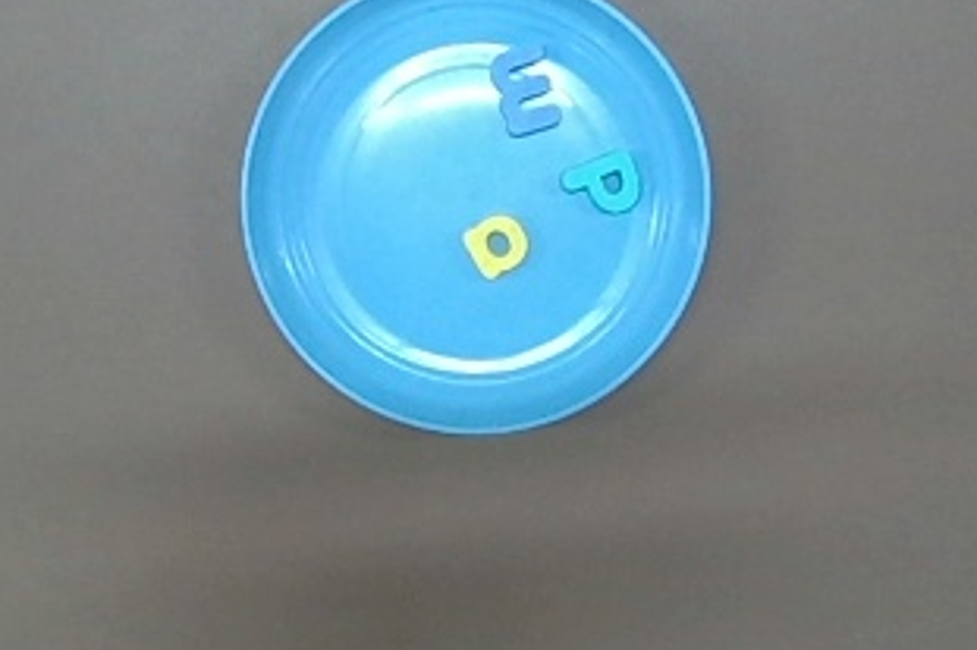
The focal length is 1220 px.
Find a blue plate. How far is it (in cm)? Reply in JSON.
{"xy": [479, 167], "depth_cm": 52.8}
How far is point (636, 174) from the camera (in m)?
0.522
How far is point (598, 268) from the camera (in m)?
0.533
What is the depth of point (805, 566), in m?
0.558
